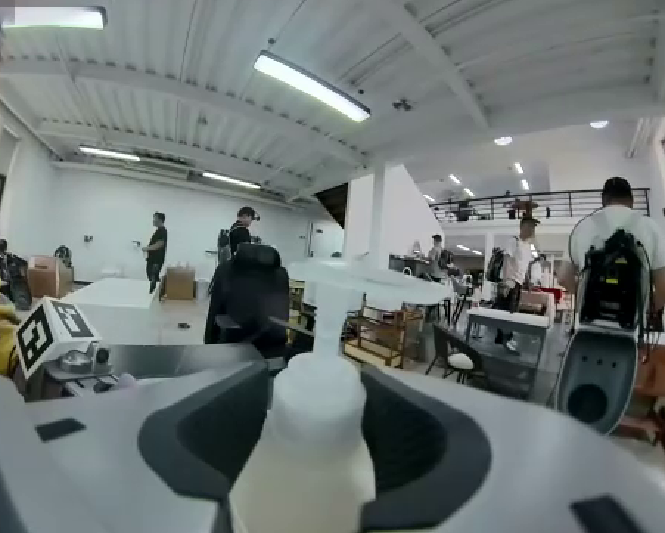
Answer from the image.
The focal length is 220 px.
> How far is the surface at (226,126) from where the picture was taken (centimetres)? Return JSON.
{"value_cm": 274.0}
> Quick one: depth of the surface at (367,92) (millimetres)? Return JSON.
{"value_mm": 2028}
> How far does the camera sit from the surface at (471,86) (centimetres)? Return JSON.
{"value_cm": 166.2}
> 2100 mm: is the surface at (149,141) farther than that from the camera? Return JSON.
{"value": true}
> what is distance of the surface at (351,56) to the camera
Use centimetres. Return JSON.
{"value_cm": 156.3}
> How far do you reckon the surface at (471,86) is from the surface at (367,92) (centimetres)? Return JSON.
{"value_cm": 108.2}
